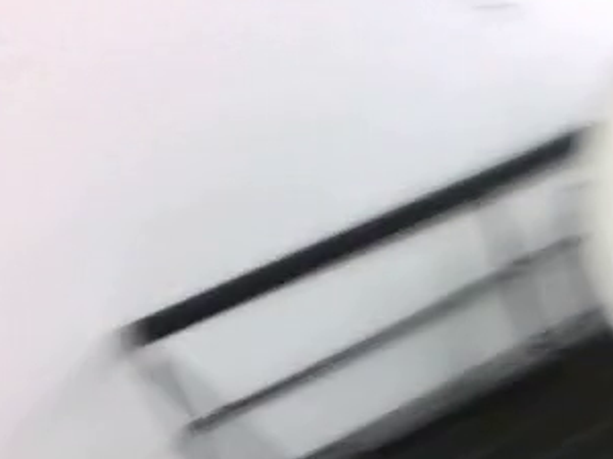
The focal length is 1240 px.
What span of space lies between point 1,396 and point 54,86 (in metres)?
0.132

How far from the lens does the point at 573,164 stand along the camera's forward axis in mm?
647

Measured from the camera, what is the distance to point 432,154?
608mm

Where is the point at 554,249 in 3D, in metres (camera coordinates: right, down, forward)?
(0.132, 0.010, 0.654)

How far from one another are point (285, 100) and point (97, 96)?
8.5cm

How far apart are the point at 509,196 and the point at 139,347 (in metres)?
0.205

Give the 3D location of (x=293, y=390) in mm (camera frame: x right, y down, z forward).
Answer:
(-7, 78, 601)

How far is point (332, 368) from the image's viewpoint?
0.608m

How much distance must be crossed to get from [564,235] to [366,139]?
0.441 ft

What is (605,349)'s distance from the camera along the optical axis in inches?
25.22

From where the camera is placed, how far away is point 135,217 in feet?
1.797

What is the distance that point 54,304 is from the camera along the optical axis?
1.769 ft

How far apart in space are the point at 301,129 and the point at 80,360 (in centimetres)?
14.2

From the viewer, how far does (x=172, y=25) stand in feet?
1.762

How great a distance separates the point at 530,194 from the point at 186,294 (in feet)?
0.626

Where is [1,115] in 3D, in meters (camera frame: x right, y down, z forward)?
(-0.120, -0.045, 0.514)

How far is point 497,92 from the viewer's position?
0.618 metres

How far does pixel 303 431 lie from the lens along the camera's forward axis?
607 millimetres
